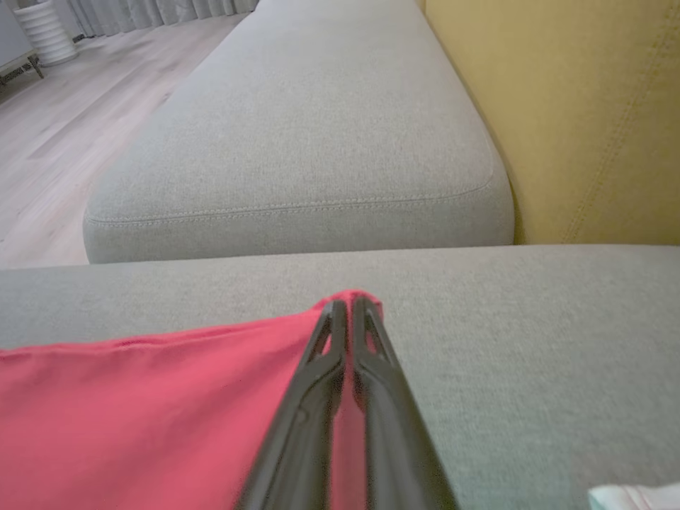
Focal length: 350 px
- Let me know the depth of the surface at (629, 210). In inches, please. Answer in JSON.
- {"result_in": 12.7}
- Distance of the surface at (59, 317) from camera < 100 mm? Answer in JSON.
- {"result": false}
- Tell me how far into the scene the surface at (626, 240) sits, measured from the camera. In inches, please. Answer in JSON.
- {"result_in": 13.3}
